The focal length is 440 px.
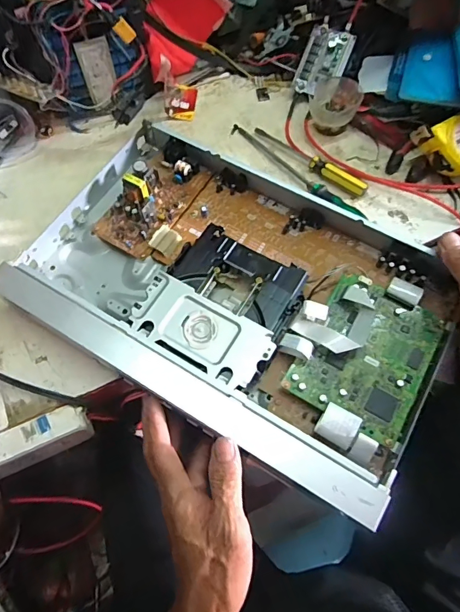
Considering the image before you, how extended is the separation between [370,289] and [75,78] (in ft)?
1.46

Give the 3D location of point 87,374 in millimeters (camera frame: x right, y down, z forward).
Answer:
(-146, 70, 441)

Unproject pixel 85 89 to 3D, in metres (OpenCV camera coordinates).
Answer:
(-0.189, -0.283, 0.565)

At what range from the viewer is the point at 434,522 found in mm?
530

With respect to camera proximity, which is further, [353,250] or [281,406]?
[353,250]

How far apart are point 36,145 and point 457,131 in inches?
20.64

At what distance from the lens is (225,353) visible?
403 mm

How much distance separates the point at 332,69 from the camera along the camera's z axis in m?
0.59

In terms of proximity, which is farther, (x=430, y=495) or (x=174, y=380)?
(x=430, y=495)

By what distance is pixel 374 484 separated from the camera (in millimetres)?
351

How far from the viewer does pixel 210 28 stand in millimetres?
606

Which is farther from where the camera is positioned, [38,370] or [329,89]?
[329,89]

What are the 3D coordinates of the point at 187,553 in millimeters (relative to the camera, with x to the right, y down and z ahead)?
(-31, 185, 322)

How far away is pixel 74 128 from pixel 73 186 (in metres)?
0.10

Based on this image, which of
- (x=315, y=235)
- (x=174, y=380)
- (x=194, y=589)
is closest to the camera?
(x=194, y=589)

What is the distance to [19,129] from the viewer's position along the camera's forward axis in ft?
1.92

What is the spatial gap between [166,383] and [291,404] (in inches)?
4.79

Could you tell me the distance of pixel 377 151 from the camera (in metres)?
0.57

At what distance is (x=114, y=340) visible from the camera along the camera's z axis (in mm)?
407

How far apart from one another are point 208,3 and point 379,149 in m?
0.30

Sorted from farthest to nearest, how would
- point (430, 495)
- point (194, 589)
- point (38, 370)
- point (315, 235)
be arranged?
point (430, 495) > point (315, 235) > point (38, 370) > point (194, 589)

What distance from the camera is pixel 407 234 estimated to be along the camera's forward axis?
512 millimetres

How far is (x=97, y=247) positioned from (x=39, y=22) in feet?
0.82
